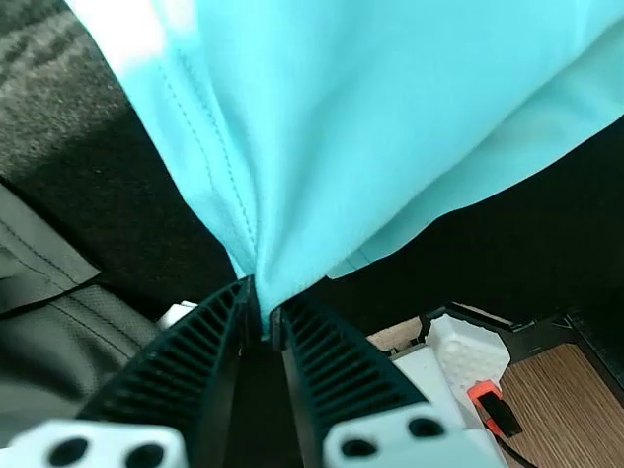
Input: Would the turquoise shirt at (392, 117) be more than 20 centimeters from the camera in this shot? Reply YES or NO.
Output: NO
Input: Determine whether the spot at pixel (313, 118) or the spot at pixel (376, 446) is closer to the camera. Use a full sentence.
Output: Looking at the spot at pixel (313, 118) and the spot at pixel (376, 446), the camera sits closer to the spot at pixel (376, 446).
